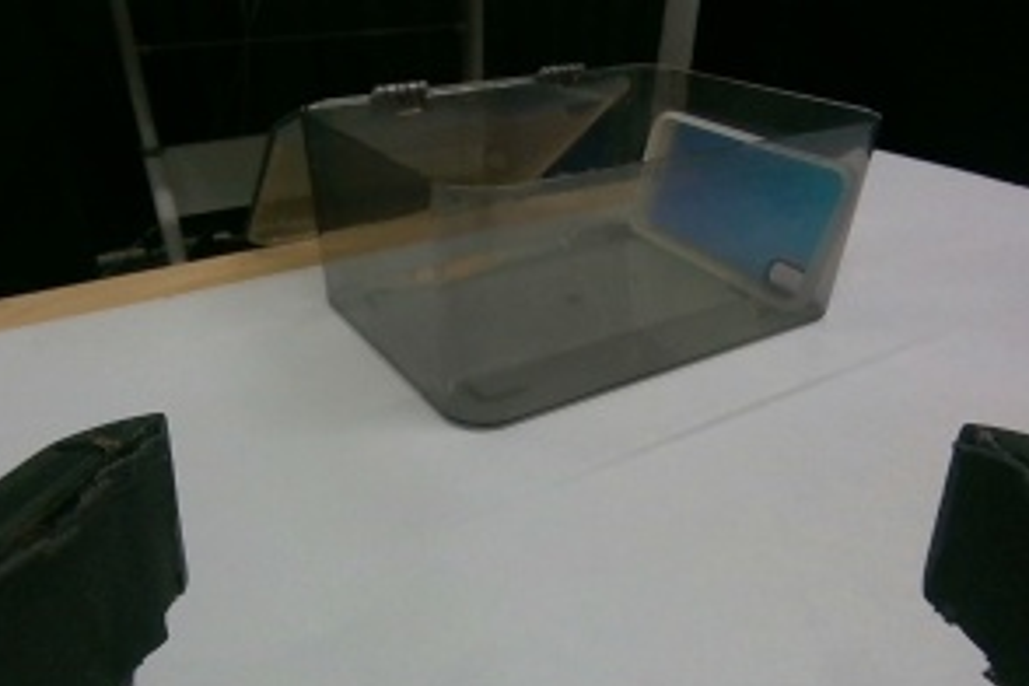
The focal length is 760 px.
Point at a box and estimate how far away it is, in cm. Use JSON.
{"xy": [582, 218], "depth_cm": 27.7}
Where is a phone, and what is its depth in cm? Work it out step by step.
Pixel: (743, 197)
Edge pixels: (713, 272), (757, 139)
Size in pixels = √((757 - 713)² + (272 - 139)²) = 140 px
Physical size ≈ 5.5 cm
Depth = focal length · physical size / size in pixels = 760 · 5.5 / 140 = 29.9 cm
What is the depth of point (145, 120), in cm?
153.2
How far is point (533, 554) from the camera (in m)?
0.249
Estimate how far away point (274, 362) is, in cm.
35.7
